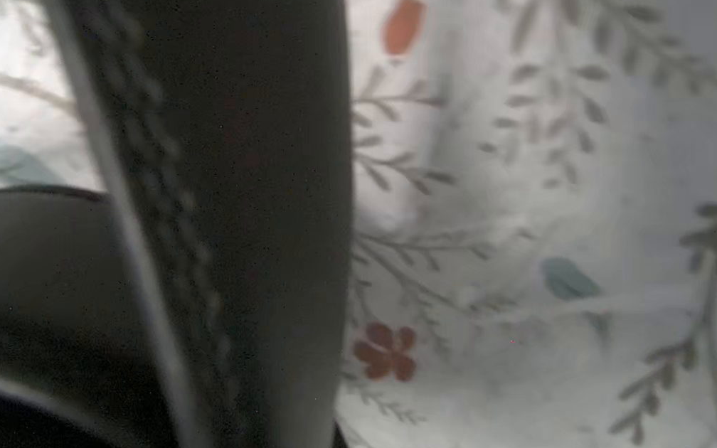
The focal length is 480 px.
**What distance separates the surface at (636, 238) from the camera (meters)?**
Around 0.104 m.

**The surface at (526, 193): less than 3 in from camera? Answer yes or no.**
No

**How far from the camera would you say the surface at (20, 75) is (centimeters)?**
Around 7.3 cm.

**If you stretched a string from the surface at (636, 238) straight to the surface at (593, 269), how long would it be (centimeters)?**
Just about 0.9 cm.

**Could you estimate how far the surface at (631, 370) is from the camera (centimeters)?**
Approximately 11.7 cm.

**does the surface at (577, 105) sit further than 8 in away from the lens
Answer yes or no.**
No

